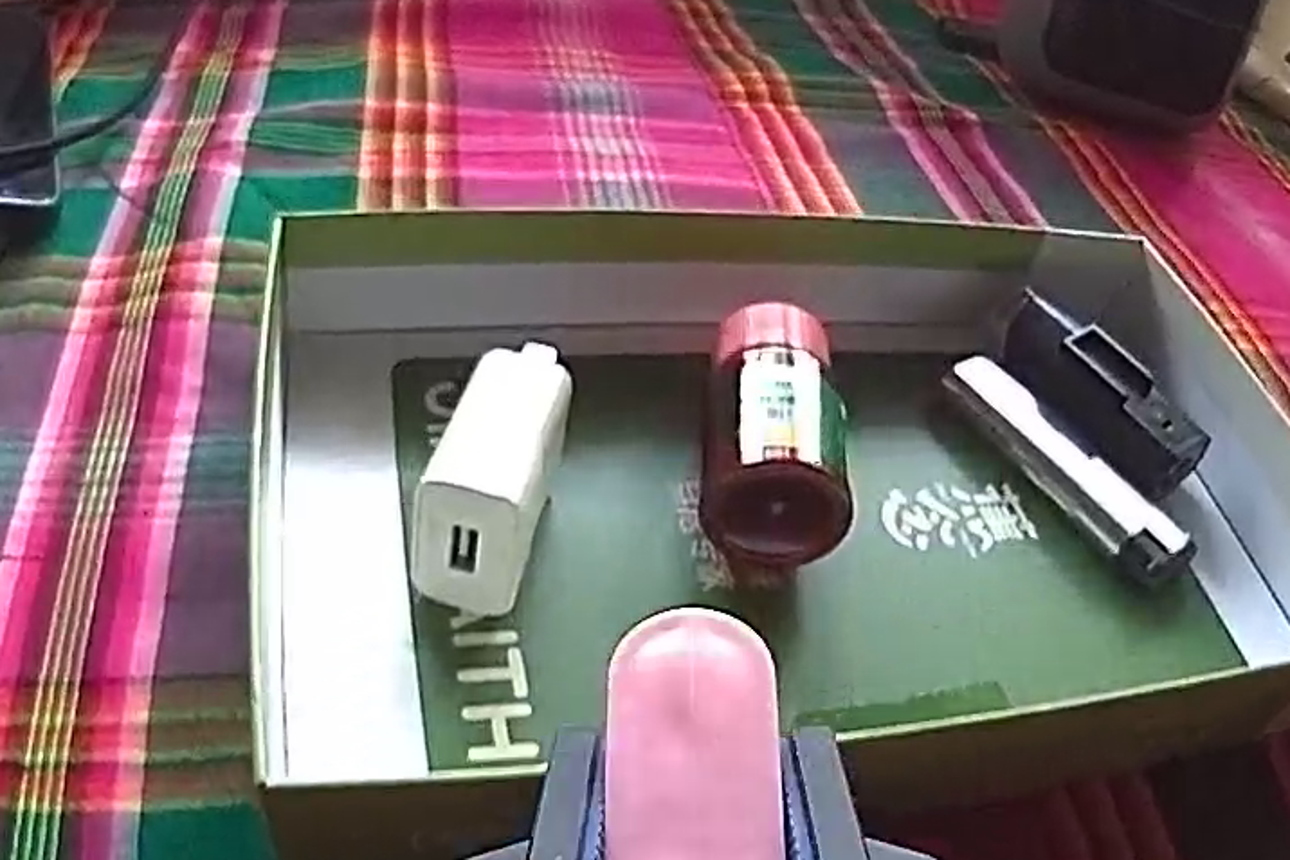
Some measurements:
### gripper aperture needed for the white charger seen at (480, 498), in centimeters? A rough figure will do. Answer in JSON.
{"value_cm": 2}

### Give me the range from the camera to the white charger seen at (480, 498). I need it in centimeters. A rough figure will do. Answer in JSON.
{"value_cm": 19}

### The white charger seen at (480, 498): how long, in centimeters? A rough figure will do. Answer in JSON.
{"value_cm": 5}

